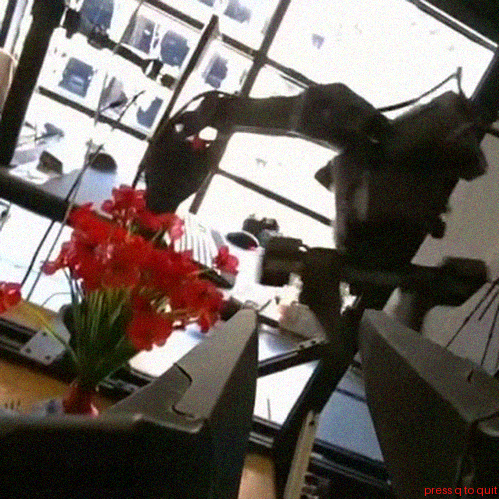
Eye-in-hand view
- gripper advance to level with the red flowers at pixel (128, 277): 28.6 centimetres
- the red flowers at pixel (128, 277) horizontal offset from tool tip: 14.1 centimetres left
